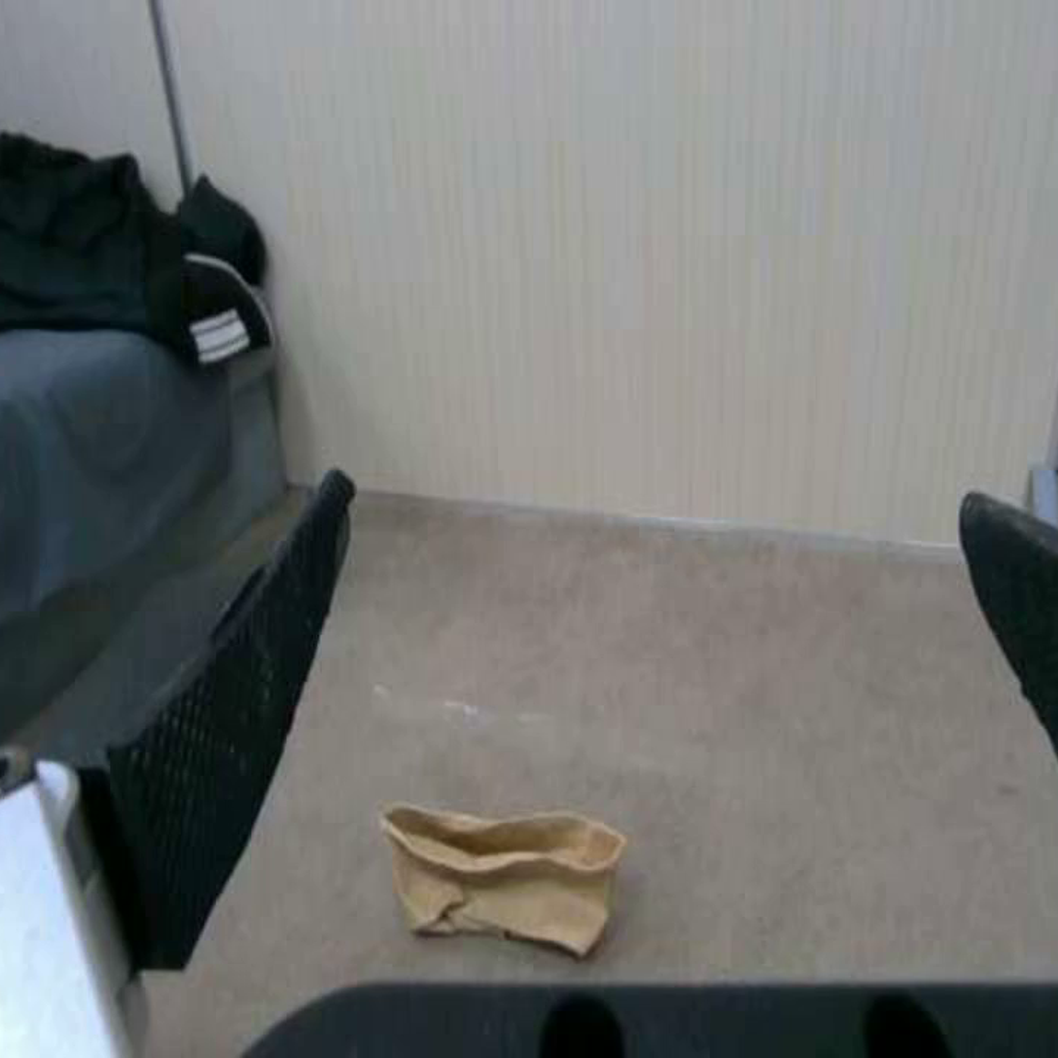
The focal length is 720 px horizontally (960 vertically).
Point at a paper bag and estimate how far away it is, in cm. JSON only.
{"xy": [504, 879], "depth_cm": 59.3}
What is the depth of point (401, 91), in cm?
103.2
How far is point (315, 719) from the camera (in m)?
0.825
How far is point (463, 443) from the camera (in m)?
1.188
